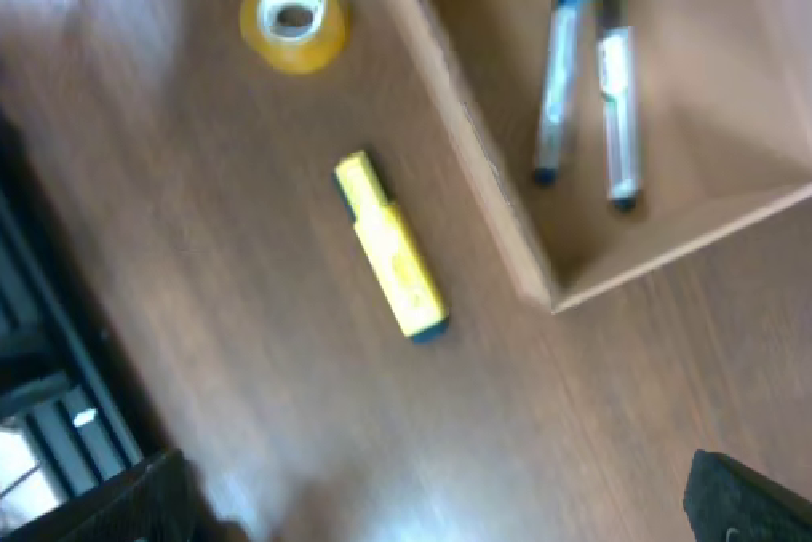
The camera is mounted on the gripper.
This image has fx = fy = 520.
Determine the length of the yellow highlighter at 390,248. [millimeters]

About 119 millimeters

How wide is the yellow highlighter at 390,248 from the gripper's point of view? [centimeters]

About 2.8 centimeters

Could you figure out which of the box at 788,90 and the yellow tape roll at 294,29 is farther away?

The yellow tape roll

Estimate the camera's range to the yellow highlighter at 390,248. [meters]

About 0.306 meters

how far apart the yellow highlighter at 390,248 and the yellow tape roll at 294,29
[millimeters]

About 141 millimeters

